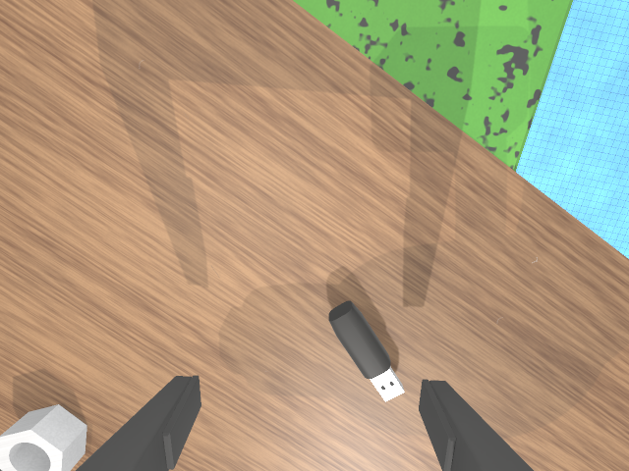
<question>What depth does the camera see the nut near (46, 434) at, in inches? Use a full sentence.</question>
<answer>The distance between the lens and the nut near (46, 434) is 5.1 inches.</answer>
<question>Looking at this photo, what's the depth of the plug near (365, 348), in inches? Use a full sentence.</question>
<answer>The estimated depth of the plug near (365, 348) from the camera is 4.5 inches.</answer>
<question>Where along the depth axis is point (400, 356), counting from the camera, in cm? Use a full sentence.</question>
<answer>From the lens, point (400, 356) is about 12.7 centimeters away.</answer>
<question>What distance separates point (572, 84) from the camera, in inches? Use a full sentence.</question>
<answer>Looking through the camera, point (572, 84) is about 25.5 inches away.</answer>
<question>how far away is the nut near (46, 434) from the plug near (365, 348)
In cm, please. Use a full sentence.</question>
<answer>A string stretched from the plug near (365, 348) to the nut near (46, 434) would measure 12.8 centimeters.</answer>
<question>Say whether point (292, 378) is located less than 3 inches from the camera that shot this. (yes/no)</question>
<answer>No</answer>
